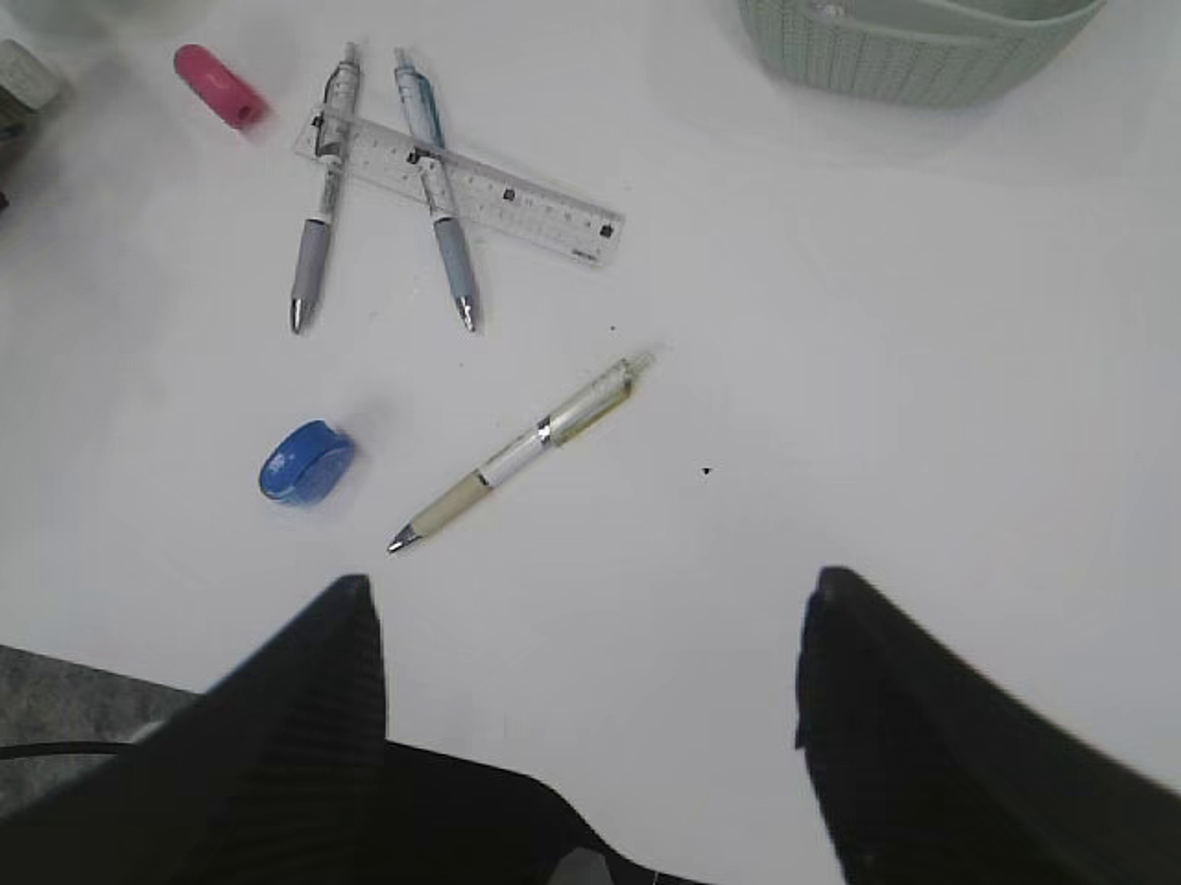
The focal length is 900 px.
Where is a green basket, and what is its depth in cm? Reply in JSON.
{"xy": [936, 54], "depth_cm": 35.6}
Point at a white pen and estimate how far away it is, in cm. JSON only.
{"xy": [609, 388], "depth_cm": 41.4}
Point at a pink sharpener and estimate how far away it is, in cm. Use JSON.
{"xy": [224, 91], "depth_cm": 43.3}
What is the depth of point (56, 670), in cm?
129.7
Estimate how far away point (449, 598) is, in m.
0.420
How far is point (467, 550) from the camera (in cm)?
42.2
